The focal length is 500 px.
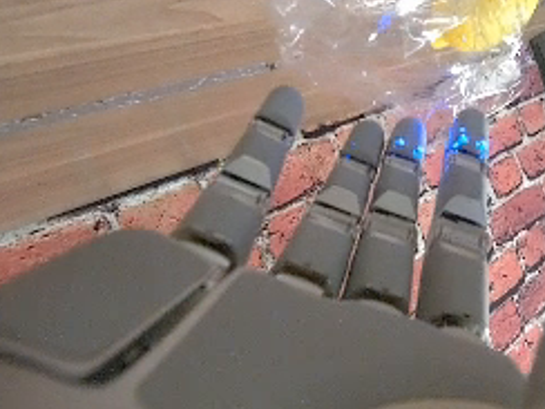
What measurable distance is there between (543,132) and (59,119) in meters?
0.889

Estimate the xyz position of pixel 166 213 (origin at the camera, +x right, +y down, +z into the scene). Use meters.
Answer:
(-0.104, 0.008, 0.597)

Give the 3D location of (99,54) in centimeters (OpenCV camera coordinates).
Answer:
(-7.4, -6.4, 26.1)

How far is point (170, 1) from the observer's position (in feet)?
0.764

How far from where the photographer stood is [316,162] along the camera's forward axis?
0.685 m

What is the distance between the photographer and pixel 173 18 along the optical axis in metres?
0.251

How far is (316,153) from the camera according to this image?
2.255ft

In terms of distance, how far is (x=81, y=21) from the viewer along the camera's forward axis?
0.226 meters

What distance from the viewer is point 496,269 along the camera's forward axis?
0.784 m

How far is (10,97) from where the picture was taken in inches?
10.66

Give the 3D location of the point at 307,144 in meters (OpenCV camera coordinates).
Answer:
(0.051, -0.075, 0.685)

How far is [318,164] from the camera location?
68.4 cm

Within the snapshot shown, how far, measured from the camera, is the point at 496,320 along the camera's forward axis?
761 millimetres

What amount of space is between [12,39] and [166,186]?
0.382 meters

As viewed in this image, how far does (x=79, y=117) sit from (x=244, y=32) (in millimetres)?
106
